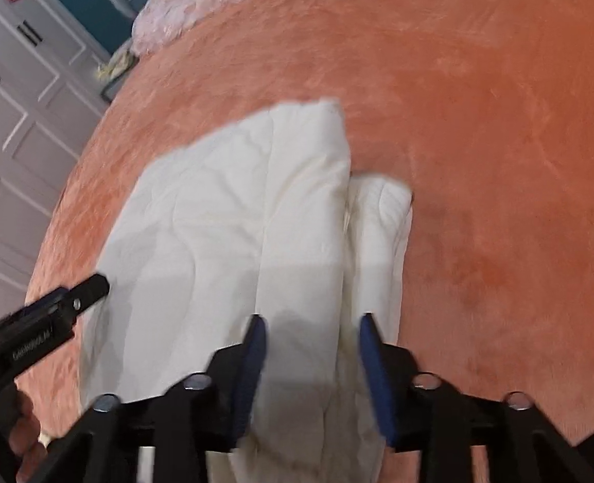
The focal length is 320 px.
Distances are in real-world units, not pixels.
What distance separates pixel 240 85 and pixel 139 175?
24.0 centimetres

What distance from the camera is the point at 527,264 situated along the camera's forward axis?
0.170 metres

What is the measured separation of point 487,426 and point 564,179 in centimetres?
21.8

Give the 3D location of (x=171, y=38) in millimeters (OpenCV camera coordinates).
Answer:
(-567, -891, 1113)

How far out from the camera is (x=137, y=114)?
732 millimetres

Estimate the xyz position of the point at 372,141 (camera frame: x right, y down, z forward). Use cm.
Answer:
(7.2, -9.6, 28.8)

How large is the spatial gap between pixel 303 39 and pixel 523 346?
560 millimetres

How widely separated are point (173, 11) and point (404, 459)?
161.4 cm

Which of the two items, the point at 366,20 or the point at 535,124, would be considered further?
the point at 366,20

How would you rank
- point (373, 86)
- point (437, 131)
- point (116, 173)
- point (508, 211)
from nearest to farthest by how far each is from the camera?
point (508, 211) < point (437, 131) < point (373, 86) < point (116, 173)

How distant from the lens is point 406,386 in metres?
0.074

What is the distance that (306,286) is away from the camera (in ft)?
0.475

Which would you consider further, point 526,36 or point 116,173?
point 116,173

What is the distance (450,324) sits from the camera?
0.181 m

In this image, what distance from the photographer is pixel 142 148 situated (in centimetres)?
57.8

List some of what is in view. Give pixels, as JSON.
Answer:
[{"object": "jacket", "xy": [234, 224]}]

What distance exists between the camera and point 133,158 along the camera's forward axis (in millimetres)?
573

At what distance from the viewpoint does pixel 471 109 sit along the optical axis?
25.0 centimetres
